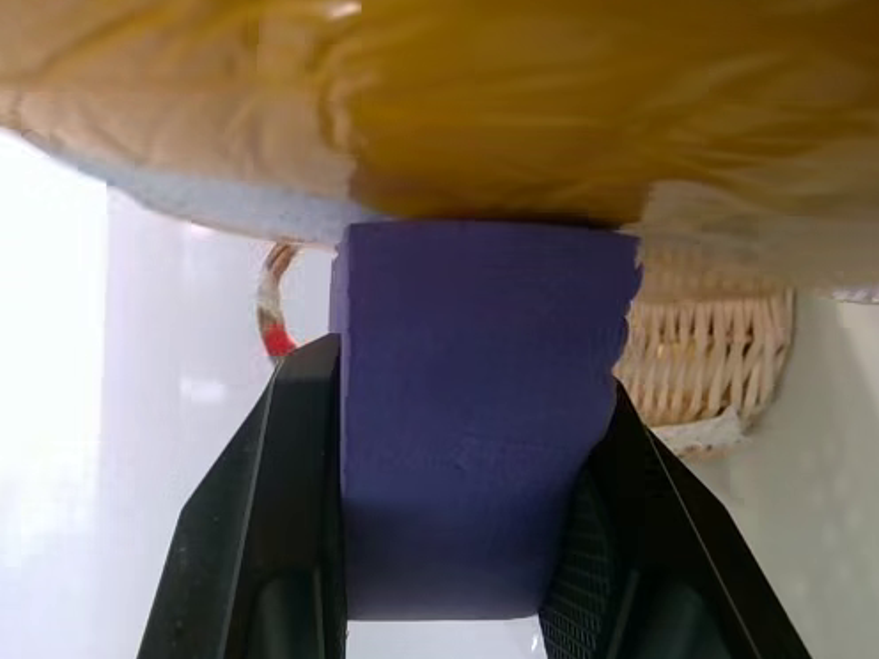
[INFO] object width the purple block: 2.6 centimetres.
